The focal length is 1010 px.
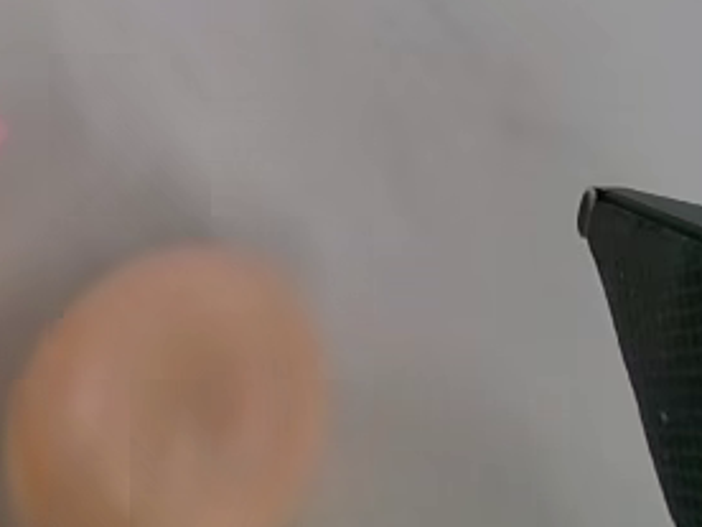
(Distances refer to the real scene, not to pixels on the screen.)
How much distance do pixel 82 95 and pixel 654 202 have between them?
0.108 meters

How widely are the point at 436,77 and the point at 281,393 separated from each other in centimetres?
8.3

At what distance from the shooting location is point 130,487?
0.115 meters

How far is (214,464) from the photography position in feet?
0.391

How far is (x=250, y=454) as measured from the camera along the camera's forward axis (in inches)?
4.78

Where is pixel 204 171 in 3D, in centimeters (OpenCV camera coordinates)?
(-2.5, -1.6, 16.9)

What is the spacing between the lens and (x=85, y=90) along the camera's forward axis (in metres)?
0.174

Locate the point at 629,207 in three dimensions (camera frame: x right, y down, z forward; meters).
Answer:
(0.027, -0.006, 0.103)

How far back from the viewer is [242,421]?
12.2cm

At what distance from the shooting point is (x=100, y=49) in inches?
7.11

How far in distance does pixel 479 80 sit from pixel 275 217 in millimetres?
50

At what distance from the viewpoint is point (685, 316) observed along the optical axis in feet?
0.293

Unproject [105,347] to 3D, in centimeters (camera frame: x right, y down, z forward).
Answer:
(-3.0, 1.0, 12.1)

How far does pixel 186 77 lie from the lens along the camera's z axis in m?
0.180

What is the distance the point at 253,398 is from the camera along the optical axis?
124mm
